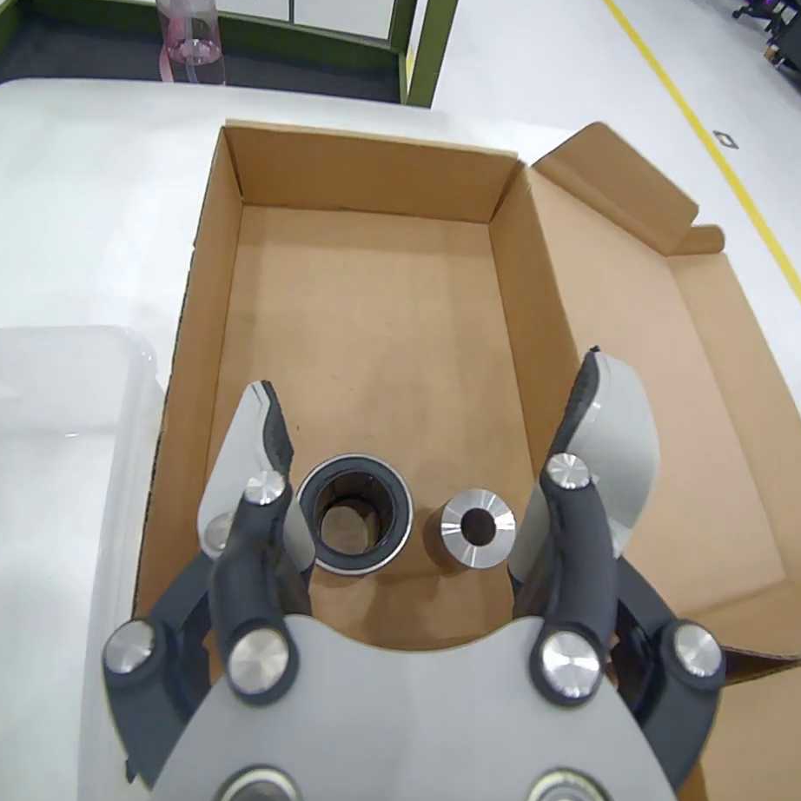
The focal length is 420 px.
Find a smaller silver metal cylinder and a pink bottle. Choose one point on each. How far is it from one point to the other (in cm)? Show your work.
Smaller silver metal cylinder: pixel (479, 552), depth: about 20.3 cm
Pink bottle: pixel (186, 14), depth: about 51.3 cm
Difference in the image plane: about 66.9 cm
Depth difference = 51.3 - 20.3 = 31.0 cm
Straight-line distance = sqrt(difference in the image plane^2 + depth difference^2) = sqrt(66.9^2 + 31.0^2) = 73.7 cm
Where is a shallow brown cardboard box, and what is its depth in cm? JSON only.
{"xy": [361, 307], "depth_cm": 30.7}
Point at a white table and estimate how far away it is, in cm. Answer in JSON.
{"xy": [64, 153], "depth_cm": 32.0}
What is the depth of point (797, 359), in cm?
128.6
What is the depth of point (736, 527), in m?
0.28
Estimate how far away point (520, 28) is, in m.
1.86
